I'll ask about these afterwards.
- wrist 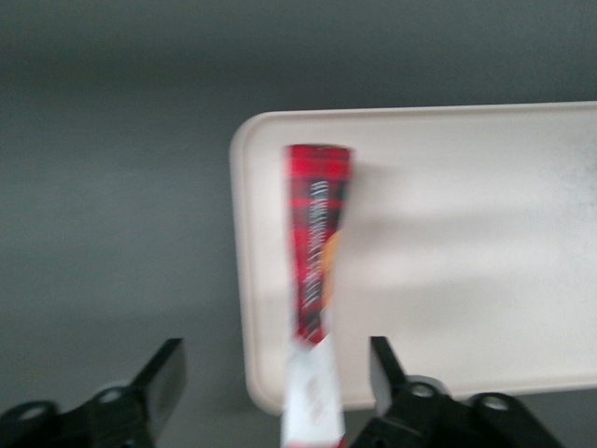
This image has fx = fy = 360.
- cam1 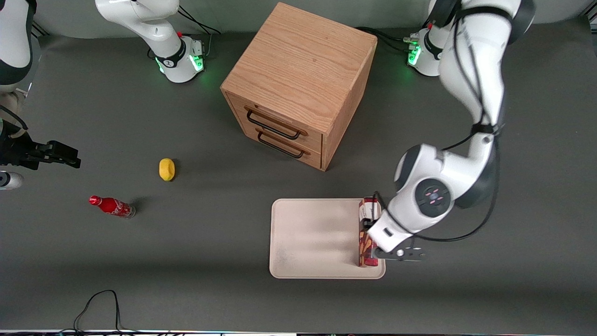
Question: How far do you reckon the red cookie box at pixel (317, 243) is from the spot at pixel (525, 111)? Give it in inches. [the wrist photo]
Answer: roughly 9.0in

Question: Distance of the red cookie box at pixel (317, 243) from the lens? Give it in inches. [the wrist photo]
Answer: roughly 11.5in

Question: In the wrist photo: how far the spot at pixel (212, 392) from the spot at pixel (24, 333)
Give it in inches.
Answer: roughly 6.8in

